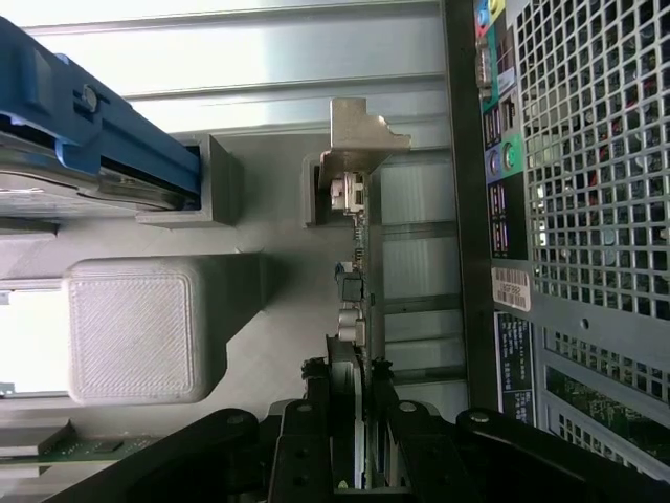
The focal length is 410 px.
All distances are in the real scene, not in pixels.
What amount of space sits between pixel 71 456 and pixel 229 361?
84mm

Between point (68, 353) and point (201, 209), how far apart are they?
10.8 centimetres

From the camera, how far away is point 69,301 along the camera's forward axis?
77 millimetres

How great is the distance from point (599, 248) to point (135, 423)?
228mm

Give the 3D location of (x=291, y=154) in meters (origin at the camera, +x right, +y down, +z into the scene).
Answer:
(-0.022, -0.054, 0.217)

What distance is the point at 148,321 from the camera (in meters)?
0.08

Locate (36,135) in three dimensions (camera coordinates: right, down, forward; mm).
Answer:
(-60, -24, 82)

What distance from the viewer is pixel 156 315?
0.08m

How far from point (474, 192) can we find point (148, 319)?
0.17 meters

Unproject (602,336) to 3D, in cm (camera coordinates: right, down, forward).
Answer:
(8.5, 2.5, 12.9)

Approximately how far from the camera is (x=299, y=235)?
21.8cm

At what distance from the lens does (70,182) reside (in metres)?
0.11

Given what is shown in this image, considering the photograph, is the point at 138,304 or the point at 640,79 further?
the point at 640,79

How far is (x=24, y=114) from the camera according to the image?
71mm

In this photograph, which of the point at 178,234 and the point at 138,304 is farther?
the point at 178,234

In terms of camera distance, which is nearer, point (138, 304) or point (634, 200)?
point (138, 304)

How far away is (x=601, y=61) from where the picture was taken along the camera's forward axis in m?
0.12

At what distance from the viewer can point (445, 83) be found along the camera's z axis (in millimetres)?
218

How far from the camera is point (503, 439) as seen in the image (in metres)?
0.09

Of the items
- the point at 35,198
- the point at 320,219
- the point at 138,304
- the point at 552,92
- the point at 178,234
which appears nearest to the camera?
the point at 138,304

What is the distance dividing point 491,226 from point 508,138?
44 millimetres

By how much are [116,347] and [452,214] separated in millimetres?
183

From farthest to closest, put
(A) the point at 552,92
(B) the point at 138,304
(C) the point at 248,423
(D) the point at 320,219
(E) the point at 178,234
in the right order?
(E) the point at 178,234
(D) the point at 320,219
(A) the point at 552,92
(C) the point at 248,423
(B) the point at 138,304
